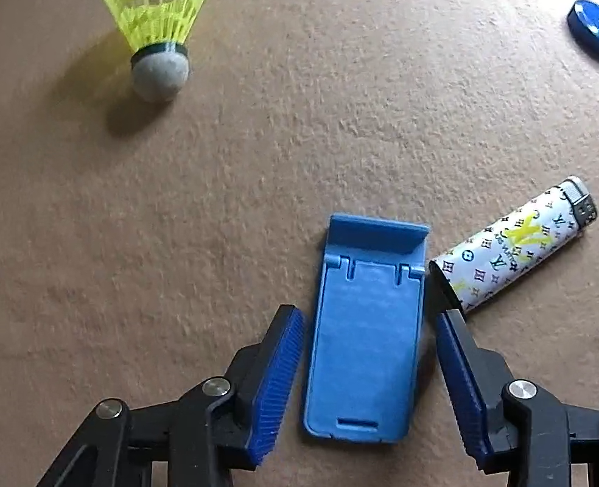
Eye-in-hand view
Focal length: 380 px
> Tell me how far into the scene the yellow shuttlecock near (158, 10) sits, measured from the camera. Report lengths in inches. Number only.
5
> Please compute the straight-line distance between the blue phone stand near (365, 338) and the yellow shuttlecock near (158, 10). Report lengths in inches. Number only.
6
> I want to know how far the patterned lighter near (514, 250) is from the camera. Report lengths in inches. Number only.
5
> what is distance of the spot at (357, 281) to the camera
Report lengths in inches. Number only.
5
